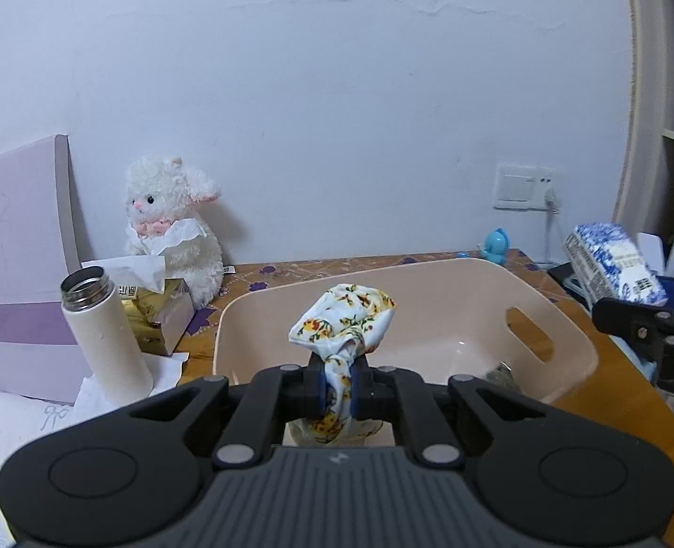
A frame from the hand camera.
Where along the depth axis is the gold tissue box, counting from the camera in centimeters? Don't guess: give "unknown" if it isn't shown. 40.2 cm
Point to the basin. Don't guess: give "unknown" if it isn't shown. (568, 337)
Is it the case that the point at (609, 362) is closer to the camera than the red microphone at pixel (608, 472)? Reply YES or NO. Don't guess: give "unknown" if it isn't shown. unknown
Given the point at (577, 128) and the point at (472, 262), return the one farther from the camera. the point at (577, 128)
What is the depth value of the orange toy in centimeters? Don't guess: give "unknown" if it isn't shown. unknown
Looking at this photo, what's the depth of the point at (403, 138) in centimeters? 55.4 cm
